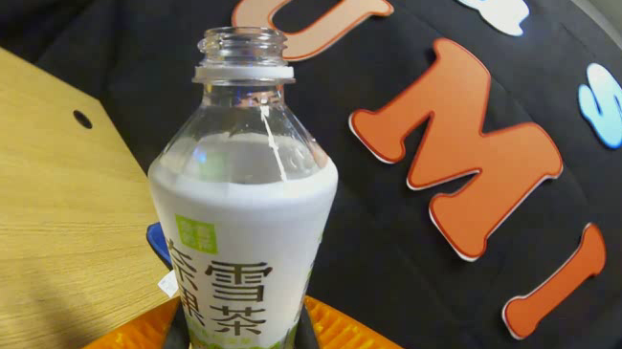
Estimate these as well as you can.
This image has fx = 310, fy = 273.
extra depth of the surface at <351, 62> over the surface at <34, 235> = 32.6 centimetres
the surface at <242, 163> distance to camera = 8.0 centimetres
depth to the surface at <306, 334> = 11.3 centimetres
